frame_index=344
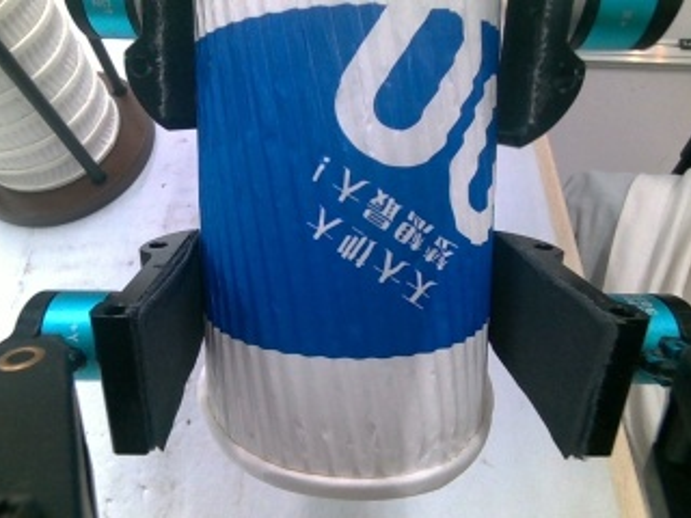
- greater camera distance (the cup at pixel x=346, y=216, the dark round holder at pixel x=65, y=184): dark round holder
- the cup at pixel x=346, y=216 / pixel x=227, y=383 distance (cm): 3.9
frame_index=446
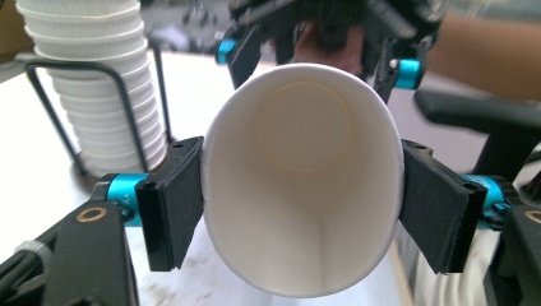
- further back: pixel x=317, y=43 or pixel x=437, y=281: pixel x=437, y=281
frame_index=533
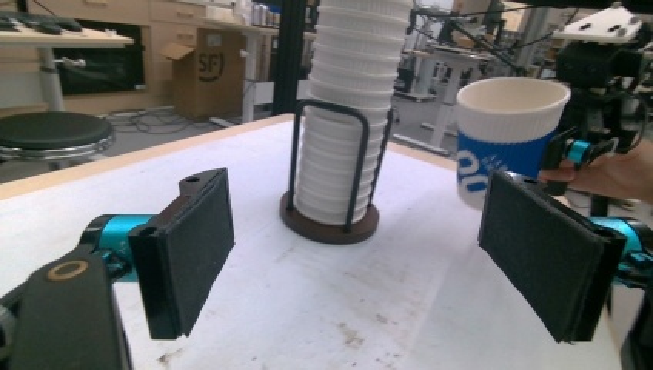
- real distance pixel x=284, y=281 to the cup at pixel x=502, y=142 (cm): 19.1
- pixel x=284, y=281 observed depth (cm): 26.4
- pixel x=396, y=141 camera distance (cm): 279.7
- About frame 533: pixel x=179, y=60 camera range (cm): 235.8
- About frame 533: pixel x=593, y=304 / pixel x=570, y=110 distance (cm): 27.9
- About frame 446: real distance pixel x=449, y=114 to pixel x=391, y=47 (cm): 28.2
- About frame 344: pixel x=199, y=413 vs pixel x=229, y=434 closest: pixel x=229, y=434
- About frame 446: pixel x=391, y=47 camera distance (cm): 14.7
